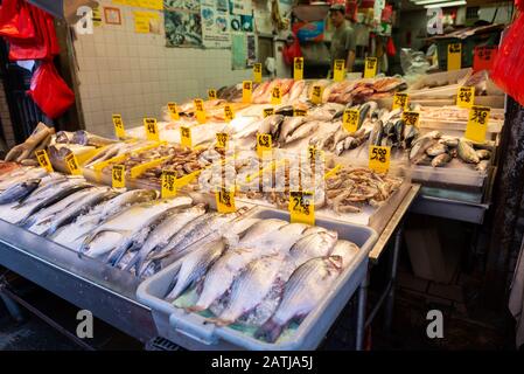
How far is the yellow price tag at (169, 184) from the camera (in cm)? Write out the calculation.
Edge pixels: (167, 170), (168, 197)
True size ≈ 16.8 cm
Size in the image = √((168 − 167)² + (197 − 170)²) = 27 px
Focal length ≈ 370 px
Distance = focal length × true size ÷ size in the image = 370 × 16.8 ÷ 27 = 230.2 cm
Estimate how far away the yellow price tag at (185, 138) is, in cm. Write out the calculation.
Edge pixels: (186, 126), (186, 147)
True size ≈ 18.9 cm
Size in the image = 147 − 126 = 21 px
Distance = focal length × true size ÷ size in the image = 370 × 18.9 ÷ 21 = 333.0 cm
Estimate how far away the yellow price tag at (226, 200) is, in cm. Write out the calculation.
Edge pixels: (224, 187), (224, 213)
True size ≈ 14.1 cm
Size in the image = 213 − 187 = 26 px
Distance = focal length × true size ÷ size in the image = 370 × 14.1 ÷ 26 = 200.7 cm
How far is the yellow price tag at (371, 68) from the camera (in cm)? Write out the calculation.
Edge pixels: (371, 56), (369, 78)
True size ≈ 25.6 cm
Size in the image = √((371 − 369)² + (78 − 56)²) = 22 px
Distance = focal length × true size ÷ size in the image = 370 × 25.6 ÷ 22 = 430.5 cm
